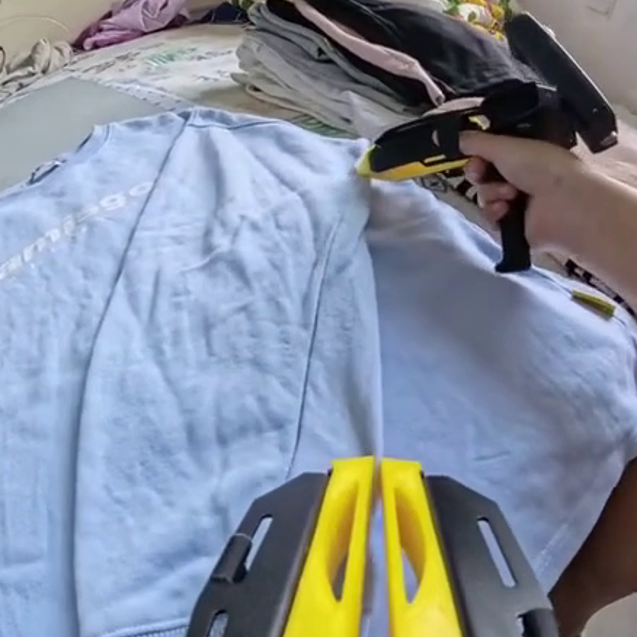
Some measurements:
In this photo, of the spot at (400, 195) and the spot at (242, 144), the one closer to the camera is the spot at (400, 195).
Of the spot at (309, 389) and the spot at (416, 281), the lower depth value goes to the spot at (309, 389).
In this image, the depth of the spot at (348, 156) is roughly 18.4 in.
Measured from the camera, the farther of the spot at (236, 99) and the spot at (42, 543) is the spot at (236, 99).
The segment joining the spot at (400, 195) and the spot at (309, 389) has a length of 10.1 in.
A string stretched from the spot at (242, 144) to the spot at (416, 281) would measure 12.0 in.
